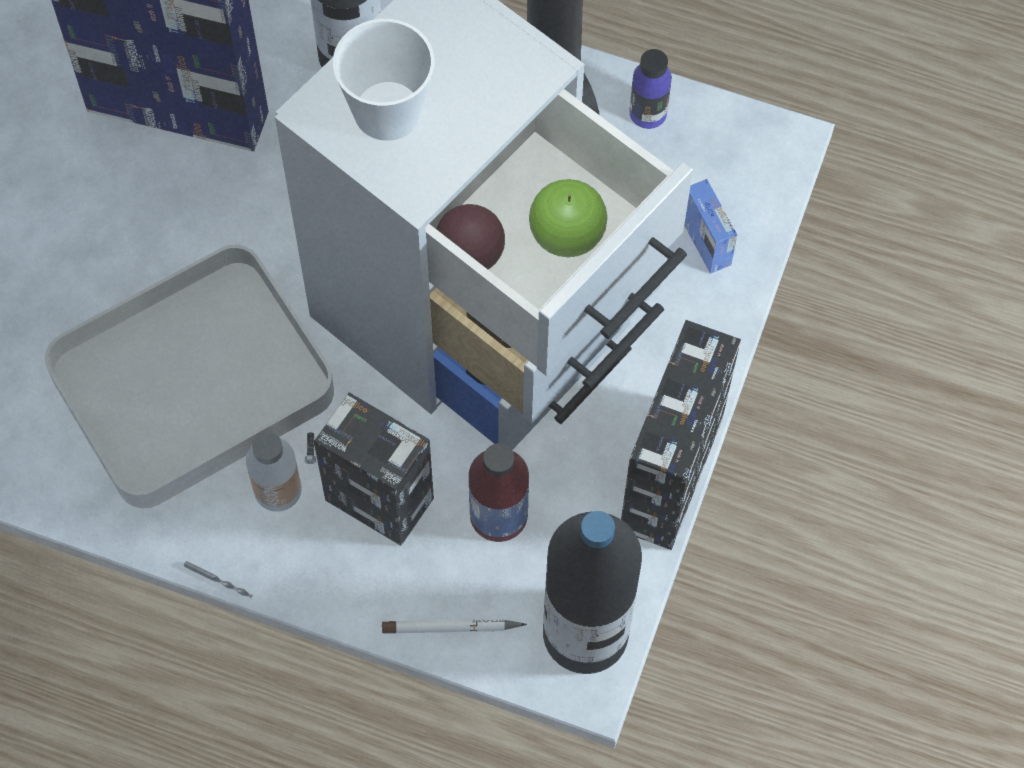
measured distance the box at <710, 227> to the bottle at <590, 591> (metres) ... 0.5
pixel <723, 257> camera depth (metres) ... 2.4
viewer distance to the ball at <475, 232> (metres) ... 2.1
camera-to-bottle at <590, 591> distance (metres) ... 2.1
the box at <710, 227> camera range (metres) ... 2.4
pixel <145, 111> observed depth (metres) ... 2.5
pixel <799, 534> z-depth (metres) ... 3.0
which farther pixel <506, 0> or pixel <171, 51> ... pixel <506, 0>
